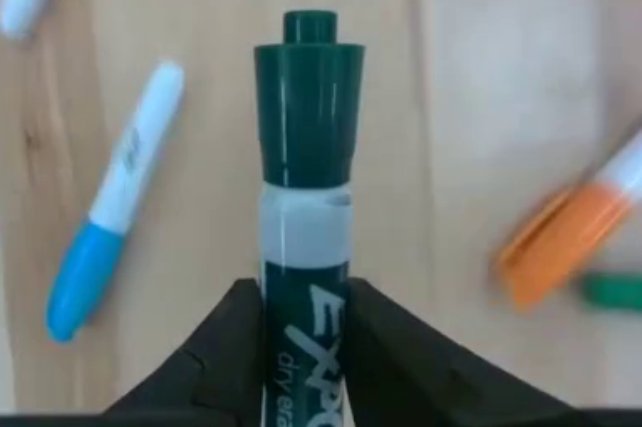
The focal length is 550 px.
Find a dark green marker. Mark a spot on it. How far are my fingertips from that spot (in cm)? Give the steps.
Where the fingertips would meet: at (300, 296), depth ~ 10.9 cm
Dark green marker: at (307, 218), depth ~ 8.9 cm
Forward = object depth - fingertip depth = 8.9 - 10.9 = -2.0 cm
Right of the fingertips ~ -0.1 cm
Down from the fingertips ~ -1.6 cm
Straight-line distance = sqrt(forward**2 + right**2 + down**2) = sqrt((-2.0)**2 + (-0.1)**2 + (-1.6)**2) = 2.6 cm
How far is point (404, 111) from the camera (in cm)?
15.1
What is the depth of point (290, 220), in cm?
9.0
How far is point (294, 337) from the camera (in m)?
0.092
